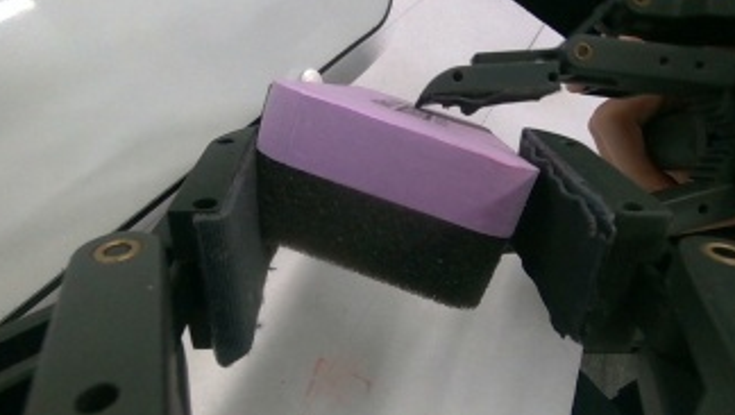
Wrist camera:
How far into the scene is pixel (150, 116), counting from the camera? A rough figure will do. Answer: Looking through the camera, pixel (150, 116) is about 0.16 meters away.
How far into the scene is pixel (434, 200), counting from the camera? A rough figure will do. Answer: Looking through the camera, pixel (434, 200) is about 0.10 meters away.
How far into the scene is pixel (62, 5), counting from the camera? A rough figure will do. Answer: Looking through the camera, pixel (62, 5) is about 0.14 meters away.
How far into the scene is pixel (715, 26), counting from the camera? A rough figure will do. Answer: Looking through the camera, pixel (715, 26) is about 0.15 meters away.
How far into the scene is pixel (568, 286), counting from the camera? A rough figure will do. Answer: Looking through the camera, pixel (568, 286) is about 0.09 meters away.
